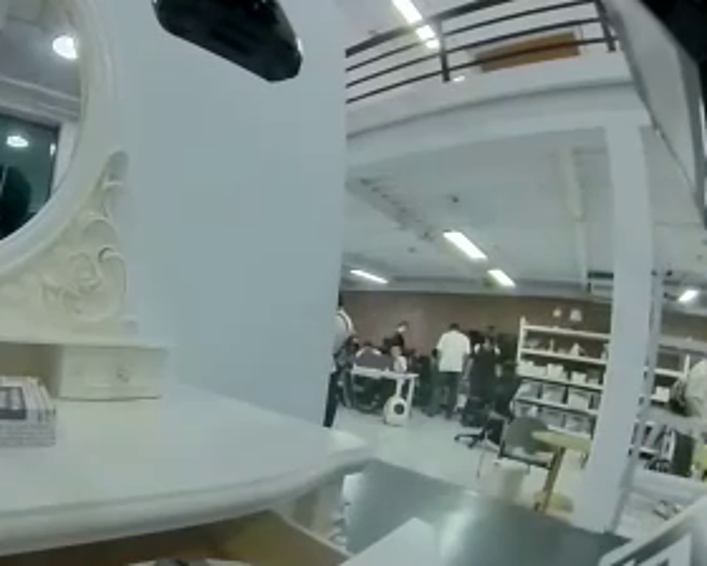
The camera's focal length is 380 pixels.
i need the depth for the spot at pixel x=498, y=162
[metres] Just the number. 3.5
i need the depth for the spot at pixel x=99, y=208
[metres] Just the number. 0.5
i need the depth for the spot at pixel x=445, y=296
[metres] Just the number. 5.9
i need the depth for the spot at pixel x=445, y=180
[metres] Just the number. 4.0
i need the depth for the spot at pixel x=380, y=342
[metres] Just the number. 5.5
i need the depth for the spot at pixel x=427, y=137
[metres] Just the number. 3.3
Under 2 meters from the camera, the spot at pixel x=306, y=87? yes
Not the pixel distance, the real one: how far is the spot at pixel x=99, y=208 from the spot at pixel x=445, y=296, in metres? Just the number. 5.6
